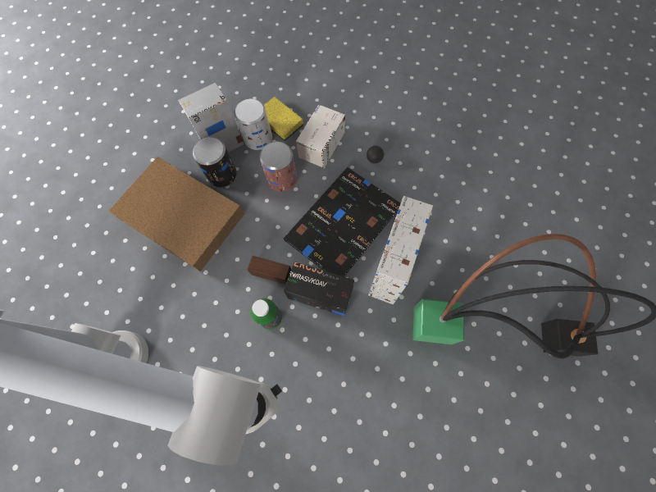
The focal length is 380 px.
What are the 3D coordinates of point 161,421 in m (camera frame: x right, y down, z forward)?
(-0.177, 0.187, 0.401)

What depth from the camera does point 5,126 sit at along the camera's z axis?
101.7 centimetres

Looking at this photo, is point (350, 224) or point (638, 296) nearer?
point (638, 296)

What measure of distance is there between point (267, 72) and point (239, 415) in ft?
3.08

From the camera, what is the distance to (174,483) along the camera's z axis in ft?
2.36

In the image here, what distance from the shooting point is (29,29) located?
113.9cm

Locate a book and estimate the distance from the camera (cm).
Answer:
[343,223], 88.0 cm

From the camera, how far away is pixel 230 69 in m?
1.07

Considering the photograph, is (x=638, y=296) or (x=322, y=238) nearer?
(x=638, y=296)

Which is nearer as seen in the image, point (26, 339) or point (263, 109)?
point (26, 339)

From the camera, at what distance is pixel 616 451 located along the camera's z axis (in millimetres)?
721

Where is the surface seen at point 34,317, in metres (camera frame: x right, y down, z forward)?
(-0.653, 0.159, 0.837)

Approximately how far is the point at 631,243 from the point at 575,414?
16.27 inches

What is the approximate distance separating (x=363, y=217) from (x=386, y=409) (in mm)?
417

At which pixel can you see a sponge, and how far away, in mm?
(282, 119), 973 mm

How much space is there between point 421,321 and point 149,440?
0.59 metres

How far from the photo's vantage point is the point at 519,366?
77.8 centimetres

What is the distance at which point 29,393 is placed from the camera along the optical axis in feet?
1.29

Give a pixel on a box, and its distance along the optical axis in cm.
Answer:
[319, 289], 76.5 cm

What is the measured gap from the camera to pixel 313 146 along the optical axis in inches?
35.00
